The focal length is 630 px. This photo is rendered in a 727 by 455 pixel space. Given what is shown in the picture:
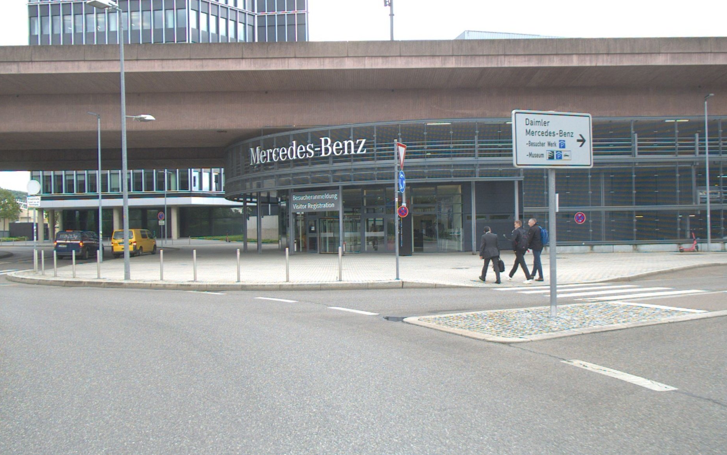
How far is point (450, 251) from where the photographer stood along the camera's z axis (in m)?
38.1

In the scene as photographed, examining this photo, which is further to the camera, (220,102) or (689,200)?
(220,102)

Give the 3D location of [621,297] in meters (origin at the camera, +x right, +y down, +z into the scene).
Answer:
(5.75, 1.48, 14.08)

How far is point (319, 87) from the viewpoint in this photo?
1559 inches

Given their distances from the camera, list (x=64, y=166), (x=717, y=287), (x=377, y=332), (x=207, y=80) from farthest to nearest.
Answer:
(x=64, y=166) → (x=207, y=80) → (x=717, y=287) → (x=377, y=332)

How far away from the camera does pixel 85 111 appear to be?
40.2 m

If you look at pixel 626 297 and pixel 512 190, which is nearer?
pixel 626 297

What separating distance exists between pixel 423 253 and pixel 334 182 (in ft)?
21.3

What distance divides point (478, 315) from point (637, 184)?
2747cm

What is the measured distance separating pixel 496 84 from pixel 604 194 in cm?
940

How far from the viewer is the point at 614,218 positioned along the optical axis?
35.1 meters

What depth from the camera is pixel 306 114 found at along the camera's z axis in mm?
40221

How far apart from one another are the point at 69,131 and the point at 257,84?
12.6 metres

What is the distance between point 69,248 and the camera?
42.1 m

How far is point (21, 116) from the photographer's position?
40256 mm

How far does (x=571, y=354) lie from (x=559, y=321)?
2.61 m

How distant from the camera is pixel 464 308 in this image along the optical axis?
1262cm

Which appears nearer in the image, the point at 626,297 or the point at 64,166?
the point at 626,297

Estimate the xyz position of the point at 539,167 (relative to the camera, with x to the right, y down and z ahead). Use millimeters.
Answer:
(2947, -957, 10582)

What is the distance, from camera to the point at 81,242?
42147mm

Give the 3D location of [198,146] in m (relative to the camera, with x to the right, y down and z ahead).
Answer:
(-12.14, -5.69, 46.51)

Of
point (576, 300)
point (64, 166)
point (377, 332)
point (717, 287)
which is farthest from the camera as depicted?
point (64, 166)

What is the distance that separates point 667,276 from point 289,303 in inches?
507
